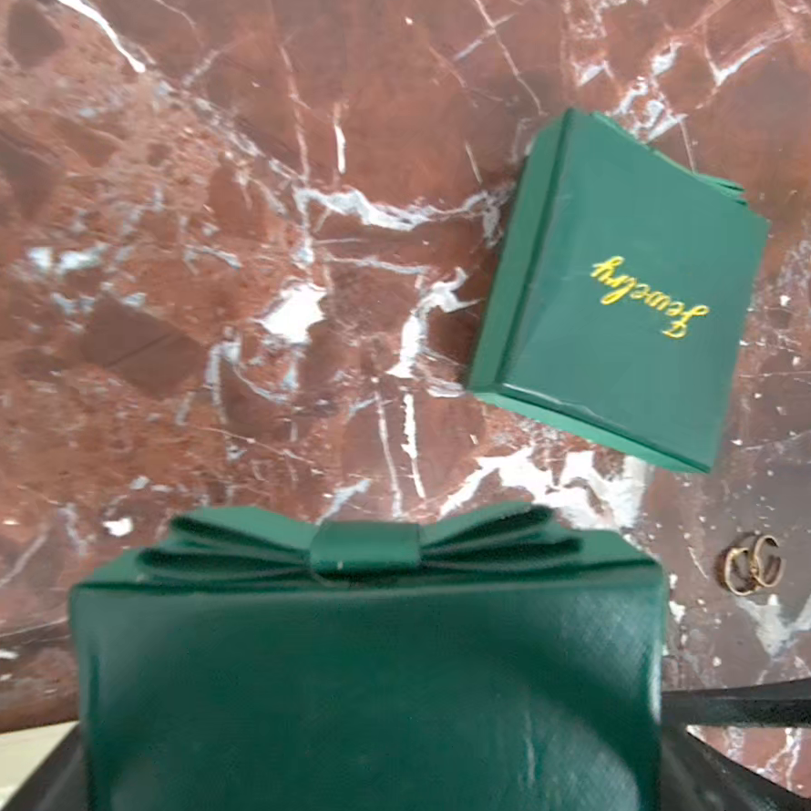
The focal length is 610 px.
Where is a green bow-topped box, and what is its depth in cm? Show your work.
Pixel: (366, 701)
Edges: (84, 732), (656, 732)
Span in the image = 656 - 84 = 572 px
Real span ≈ 7.9 cm
Distance = focal length · real span / span in the image = 610 · 7.9 / 572 = 8.4 cm
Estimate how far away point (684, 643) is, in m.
0.244
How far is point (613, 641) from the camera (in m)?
0.085
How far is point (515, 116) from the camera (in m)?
0.219
